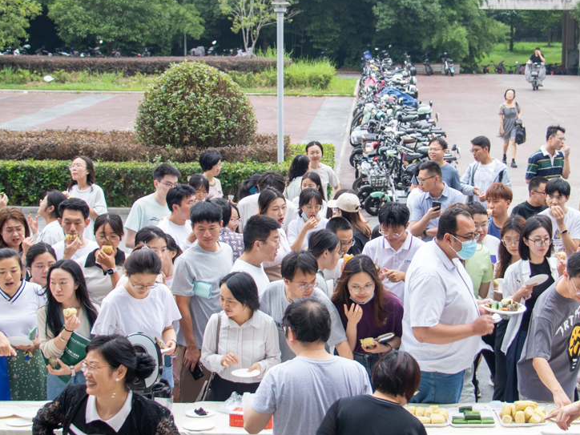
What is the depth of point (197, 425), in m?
4.578
